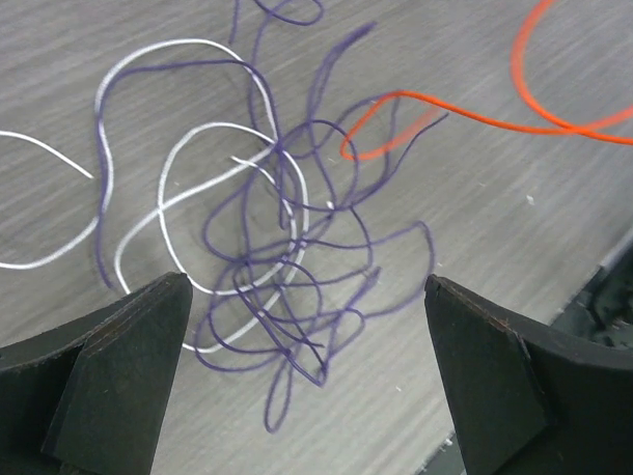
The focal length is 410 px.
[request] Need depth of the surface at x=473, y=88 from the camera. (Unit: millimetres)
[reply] 321mm
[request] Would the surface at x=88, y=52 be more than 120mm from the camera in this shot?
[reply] yes
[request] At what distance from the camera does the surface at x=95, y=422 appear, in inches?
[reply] 3.3in
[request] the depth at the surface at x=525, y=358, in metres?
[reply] 0.081m
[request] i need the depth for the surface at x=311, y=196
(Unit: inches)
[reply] 10.3in
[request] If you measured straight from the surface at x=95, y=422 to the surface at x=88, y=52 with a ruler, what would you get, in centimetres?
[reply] 20.4cm
